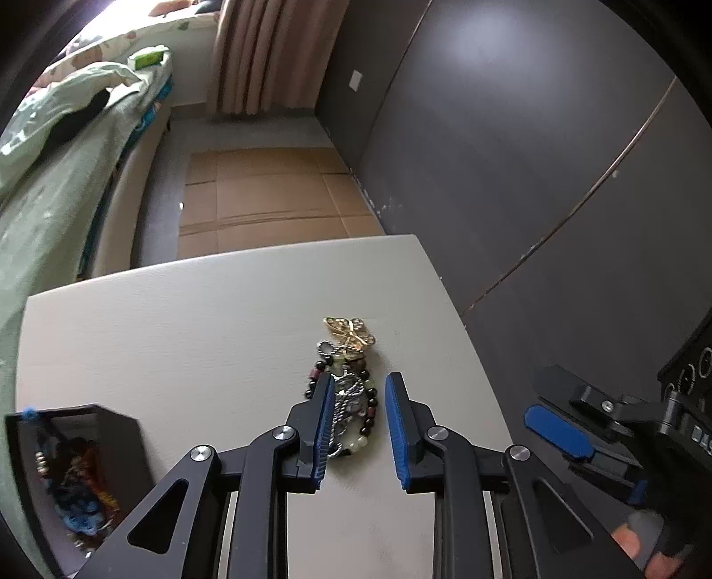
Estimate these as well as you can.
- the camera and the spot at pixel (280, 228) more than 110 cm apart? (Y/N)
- N.
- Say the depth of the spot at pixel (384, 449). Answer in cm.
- 17.4 cm.
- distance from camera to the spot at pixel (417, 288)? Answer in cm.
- 25.1 cm.
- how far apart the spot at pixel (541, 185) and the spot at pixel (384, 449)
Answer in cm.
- 53.6 cm.
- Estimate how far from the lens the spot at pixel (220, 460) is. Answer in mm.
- 66 mm.
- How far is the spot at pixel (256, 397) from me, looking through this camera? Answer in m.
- 0.167 m.
